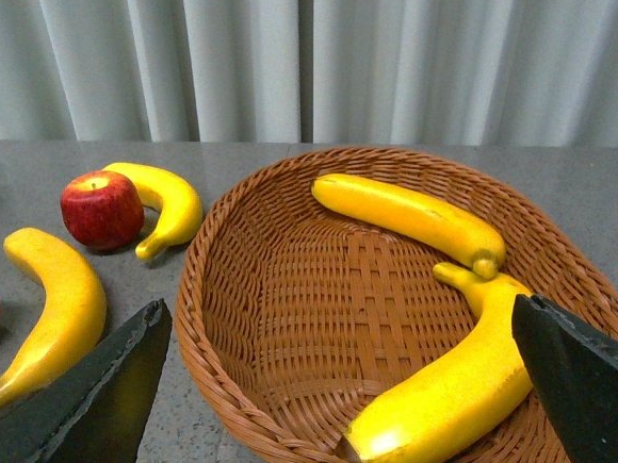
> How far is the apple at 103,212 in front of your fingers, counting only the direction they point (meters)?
0.238 m
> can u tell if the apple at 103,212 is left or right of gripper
left
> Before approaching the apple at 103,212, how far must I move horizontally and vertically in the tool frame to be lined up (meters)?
0.173 m left / 0.112 m down
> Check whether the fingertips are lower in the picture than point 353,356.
no
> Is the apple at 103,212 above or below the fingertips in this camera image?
above
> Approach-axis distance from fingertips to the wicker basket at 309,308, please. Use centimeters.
15.7 cm
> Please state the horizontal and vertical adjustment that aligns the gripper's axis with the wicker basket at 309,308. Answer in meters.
0.002 m right / 0.145 m down
